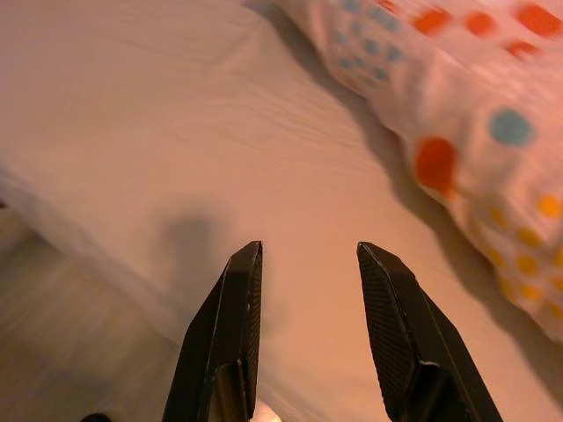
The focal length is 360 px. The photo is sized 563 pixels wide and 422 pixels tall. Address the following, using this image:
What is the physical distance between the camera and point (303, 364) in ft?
0.97

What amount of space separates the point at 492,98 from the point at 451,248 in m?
0.14

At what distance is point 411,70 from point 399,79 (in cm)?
1.3

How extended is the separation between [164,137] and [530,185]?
35.4 cm

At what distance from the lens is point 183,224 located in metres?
0.36

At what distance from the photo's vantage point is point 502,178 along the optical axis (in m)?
0.25

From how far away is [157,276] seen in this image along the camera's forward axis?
1.109ft

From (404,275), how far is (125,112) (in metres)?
0.43

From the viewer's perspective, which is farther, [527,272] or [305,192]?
[305,192]

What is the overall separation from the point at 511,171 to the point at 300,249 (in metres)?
0.18

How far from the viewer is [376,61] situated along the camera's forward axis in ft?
1.06

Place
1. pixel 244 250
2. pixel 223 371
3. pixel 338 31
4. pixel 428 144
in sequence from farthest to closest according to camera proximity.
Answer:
pixel 338 31 → pixel 428 144 → pixel 244 250 → pixel 223 371

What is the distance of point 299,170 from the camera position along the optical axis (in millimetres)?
382

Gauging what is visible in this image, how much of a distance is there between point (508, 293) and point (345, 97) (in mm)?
269

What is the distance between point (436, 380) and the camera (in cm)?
6.9

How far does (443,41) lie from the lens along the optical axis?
281mm

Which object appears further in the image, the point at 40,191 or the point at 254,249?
the point at 40,191

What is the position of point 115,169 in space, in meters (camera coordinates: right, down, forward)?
(-0.184, -0.042, 0.394)

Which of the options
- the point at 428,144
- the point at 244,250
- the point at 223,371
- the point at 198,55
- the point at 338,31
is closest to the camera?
the point at 223,371

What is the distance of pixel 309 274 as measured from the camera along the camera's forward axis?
1.077ft

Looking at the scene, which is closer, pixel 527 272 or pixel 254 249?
pixel 254 249

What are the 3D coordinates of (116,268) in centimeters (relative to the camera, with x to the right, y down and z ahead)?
(-16.6, 6.1, 35.7)

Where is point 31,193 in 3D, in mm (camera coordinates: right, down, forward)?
(-273, -15, 387)
